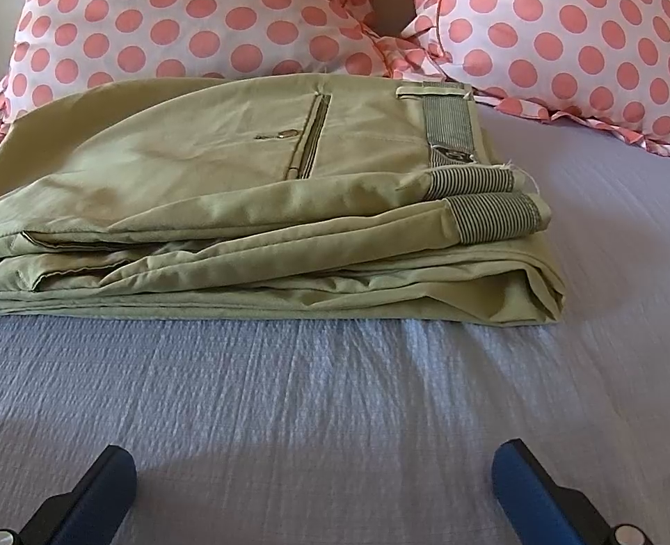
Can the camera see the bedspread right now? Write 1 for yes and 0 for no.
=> 1
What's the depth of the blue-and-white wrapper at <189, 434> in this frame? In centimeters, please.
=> Not in the image.
